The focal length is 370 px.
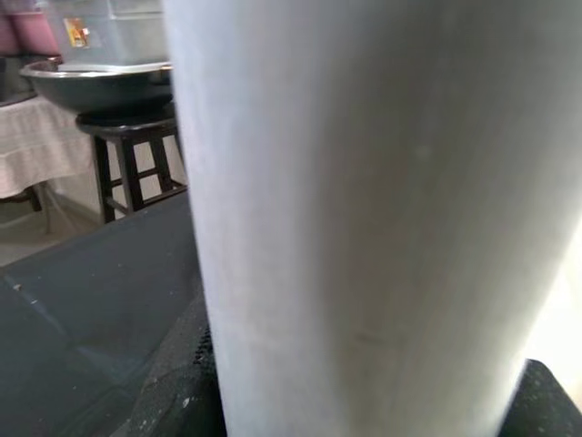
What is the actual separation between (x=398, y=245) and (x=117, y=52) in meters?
0.881

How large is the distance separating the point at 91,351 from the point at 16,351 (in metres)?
0.051

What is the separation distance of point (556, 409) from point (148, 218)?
0.396 metres

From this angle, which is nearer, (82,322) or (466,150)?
(466,150)

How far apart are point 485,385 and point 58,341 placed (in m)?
0.282

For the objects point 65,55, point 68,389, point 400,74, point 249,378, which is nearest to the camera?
point 400,74

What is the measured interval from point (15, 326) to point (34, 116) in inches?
33.69

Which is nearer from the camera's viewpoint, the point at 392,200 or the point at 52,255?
the point at 392,200

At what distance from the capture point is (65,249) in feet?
1.143

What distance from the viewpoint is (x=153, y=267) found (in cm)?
32.5

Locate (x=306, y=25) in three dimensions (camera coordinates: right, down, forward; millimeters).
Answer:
(1, -20, 37)

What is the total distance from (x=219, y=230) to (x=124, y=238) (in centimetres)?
35.0

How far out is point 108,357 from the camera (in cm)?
24.2

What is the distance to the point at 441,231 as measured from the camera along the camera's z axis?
0.047 m

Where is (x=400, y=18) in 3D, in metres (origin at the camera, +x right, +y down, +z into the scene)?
(0.011, -0.020, 0.037)

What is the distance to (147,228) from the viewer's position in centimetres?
38.2

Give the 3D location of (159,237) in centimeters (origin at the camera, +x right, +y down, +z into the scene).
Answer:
(-13.5, 2.0, 36.7)

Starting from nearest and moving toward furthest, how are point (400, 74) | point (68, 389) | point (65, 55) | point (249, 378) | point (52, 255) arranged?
1. point (400, 74)
2. point (249, 378)
3. point (68, 389)
4. point (52, 255)
5. point (65, 55)

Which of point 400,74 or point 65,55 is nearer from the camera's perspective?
point 400,74

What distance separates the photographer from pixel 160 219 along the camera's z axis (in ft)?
1.299

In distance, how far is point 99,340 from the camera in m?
0.254

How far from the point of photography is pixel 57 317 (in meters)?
0.274

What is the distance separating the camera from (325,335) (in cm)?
5.3
